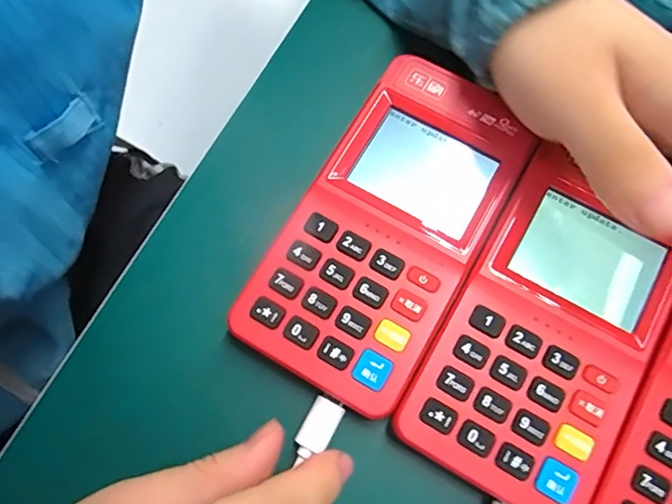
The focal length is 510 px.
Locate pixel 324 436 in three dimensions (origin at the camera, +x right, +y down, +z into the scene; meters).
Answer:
(-0.004, 0.064, 0.178)

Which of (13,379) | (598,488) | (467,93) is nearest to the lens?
(598,488)

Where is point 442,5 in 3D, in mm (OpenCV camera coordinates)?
(43, -100, 206)

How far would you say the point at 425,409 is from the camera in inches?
6.81

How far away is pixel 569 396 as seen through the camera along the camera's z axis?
6.78 inches

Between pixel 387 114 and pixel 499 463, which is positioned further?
pixel 387 114

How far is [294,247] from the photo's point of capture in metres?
0.190

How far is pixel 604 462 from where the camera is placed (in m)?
0.167

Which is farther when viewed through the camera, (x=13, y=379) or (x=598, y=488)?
(x=13, y=379)

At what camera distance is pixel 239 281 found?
23.4 centimetres

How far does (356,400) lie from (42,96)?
0.183 m

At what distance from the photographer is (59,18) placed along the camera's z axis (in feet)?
0.685

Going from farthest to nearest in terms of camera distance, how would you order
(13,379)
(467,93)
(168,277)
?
(13,379) > (168,277) > (467,93)

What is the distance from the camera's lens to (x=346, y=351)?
0.589 ft

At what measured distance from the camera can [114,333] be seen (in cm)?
21.9

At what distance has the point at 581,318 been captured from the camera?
180 millimetres

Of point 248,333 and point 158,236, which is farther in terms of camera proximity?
point 158,236

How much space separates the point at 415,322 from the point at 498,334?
0.030 metres

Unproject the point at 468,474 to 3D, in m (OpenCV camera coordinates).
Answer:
(0.044, 0.074, 0.169)

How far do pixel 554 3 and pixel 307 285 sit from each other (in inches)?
4.98

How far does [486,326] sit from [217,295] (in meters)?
0.117

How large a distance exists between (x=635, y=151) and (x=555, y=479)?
0.352 ft

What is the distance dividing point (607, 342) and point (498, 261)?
0.047 metres
